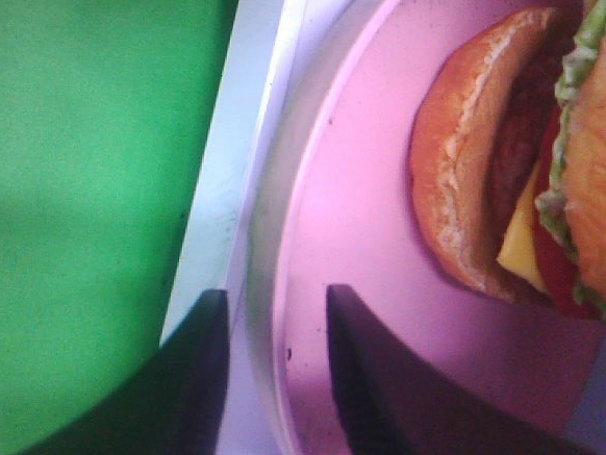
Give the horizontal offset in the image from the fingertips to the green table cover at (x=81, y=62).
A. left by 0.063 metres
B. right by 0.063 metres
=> A
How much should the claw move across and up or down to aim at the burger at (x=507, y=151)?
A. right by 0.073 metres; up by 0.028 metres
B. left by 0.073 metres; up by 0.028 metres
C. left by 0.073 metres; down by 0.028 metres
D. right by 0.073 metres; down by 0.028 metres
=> A
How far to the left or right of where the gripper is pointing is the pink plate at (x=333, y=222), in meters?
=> right by 0.016 metres
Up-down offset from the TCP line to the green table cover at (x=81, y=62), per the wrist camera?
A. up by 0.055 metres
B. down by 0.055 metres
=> A
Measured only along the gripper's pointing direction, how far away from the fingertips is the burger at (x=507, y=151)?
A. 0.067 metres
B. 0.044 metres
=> A
